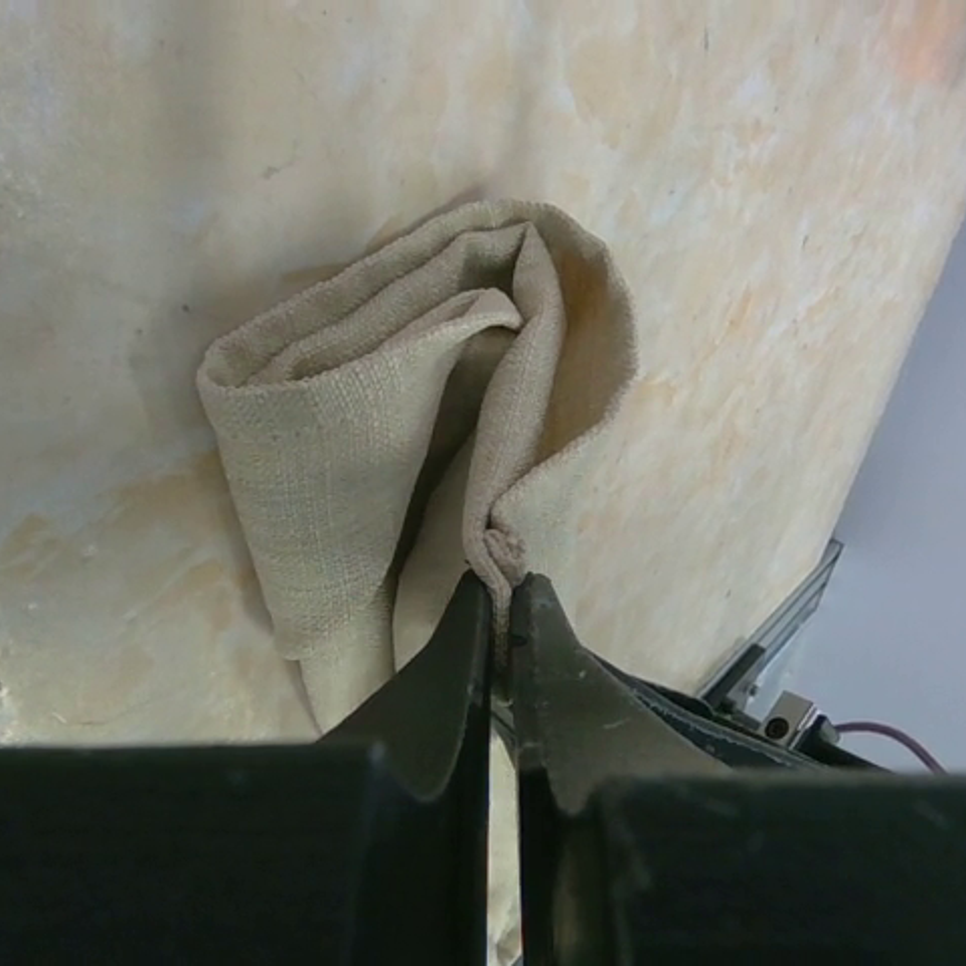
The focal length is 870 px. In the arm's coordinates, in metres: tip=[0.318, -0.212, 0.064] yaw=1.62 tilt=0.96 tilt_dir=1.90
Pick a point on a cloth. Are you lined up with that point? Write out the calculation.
Cloth: at (413, 397)
Spot straight below the gripper: (386, 533)
Error right in the picture ≈ 0.004 m
Error up in the picture ≈ 0.029 m
Picture right, in the arm's axes = (cos(yaw), sin(yaw)) = (cos(1.62), sin(1.62)) = (-0.049, 0.999)
Picture up, in the arm's axes = (-sin(yaw), cos(yaw)) = (-0.999, -0.049)
Move = error right · picture right + error up · picture up = 0.004 · (-0.049, 0.999) + 0.029 · (-0.999, -0.049) = (-0.029, 0.003) m
Target = tip + move = (0.318, -0.212) + (-0.029, 0.003) = (0.289, -0.209) m
Length of the move = √((-0.029)² + 0.003²) = 0.029 m
Lined up (within 0.02 m)? 0.029 ≥ 0.02, so no
